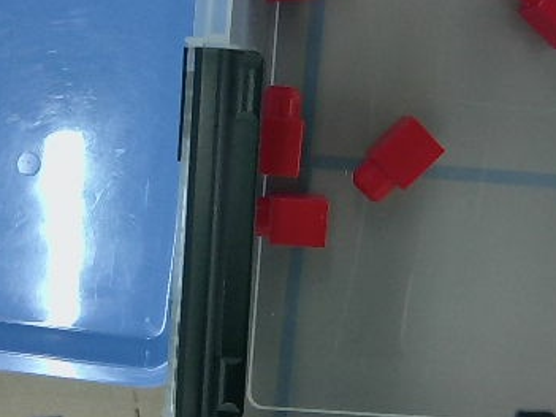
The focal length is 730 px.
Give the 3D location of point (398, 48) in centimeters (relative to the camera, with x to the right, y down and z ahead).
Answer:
(7.8, -10.4, 47.9)

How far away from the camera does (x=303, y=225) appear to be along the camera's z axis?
1.503 feet

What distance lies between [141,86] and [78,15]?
6.2 centimetres

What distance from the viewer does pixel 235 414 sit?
34.0 centimetres

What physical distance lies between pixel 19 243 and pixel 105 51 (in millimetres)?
141

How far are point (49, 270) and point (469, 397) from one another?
297mm

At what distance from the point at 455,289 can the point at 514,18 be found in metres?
0.182

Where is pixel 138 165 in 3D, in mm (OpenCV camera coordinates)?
(-93, -29, 486)

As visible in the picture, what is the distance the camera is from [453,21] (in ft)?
1.570

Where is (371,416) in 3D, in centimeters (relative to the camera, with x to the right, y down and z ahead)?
(6.3, 14.0, 51.3)

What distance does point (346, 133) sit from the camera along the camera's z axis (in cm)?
48.5

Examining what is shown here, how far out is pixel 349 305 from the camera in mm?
501

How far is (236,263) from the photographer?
32.8 cm

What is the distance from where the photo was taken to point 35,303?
493mm

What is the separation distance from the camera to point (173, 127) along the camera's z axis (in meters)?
0.484

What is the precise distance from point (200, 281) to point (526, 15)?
0.288 m

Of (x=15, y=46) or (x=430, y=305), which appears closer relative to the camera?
(x=15, y=46)

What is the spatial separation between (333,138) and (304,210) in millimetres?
58

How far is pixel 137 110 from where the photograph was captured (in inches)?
18.94
